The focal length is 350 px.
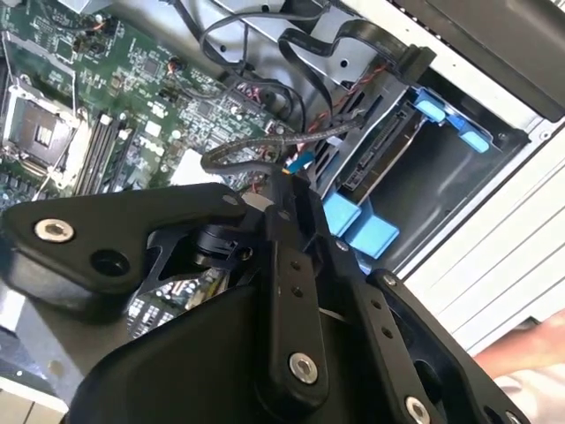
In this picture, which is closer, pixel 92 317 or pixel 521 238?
pixel 92 317

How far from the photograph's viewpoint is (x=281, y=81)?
324 mm

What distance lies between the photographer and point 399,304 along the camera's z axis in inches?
4.32

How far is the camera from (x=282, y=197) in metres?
0.138

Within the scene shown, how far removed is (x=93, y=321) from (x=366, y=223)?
0.597 ft

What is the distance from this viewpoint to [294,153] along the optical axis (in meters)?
0.306

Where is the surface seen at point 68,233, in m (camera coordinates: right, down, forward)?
(-0.043, 0.005, 0.069)

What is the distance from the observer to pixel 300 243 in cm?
11.1

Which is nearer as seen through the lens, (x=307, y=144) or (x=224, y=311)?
(x=224, y=311)

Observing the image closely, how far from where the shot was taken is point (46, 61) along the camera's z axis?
32.6cm

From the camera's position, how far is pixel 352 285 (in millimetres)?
100

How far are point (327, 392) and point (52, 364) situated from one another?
0.164ft

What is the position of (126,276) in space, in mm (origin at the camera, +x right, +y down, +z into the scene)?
(-30, 13, 69)

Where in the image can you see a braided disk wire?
(234,168)

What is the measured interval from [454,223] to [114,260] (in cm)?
18.9

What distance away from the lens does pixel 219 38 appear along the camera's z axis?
31.5cm

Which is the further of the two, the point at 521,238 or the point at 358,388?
the point at 521,238

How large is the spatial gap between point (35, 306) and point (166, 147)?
0.312 m
